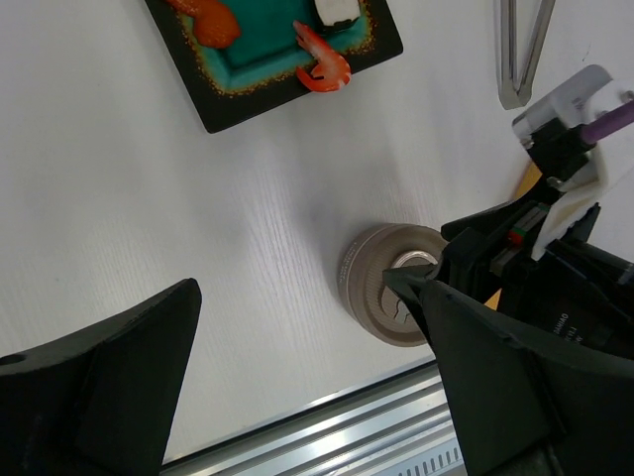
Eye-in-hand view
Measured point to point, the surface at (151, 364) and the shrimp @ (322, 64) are 31.4 centimetres apart.
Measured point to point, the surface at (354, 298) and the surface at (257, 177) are 14.8 centimetres apart.
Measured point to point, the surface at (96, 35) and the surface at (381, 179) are 28.9 centimetres apart.
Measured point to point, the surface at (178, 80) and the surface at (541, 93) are 40.7 centimetres apart.
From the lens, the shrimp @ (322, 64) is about 34.7 centimetres away.
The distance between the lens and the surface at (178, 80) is 34.2 centimetres.
